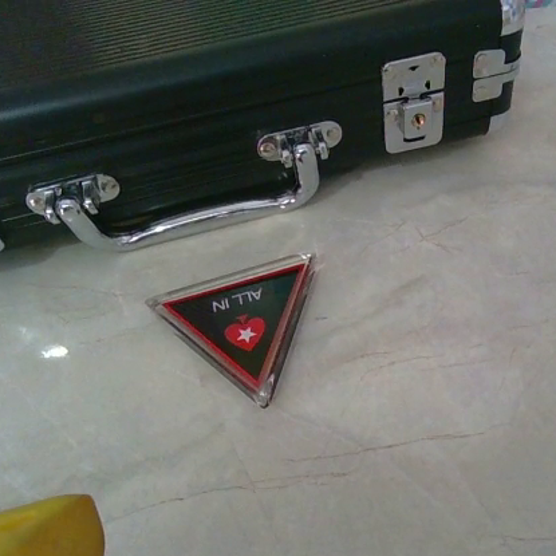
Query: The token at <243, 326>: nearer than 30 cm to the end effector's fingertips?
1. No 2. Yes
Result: 2.
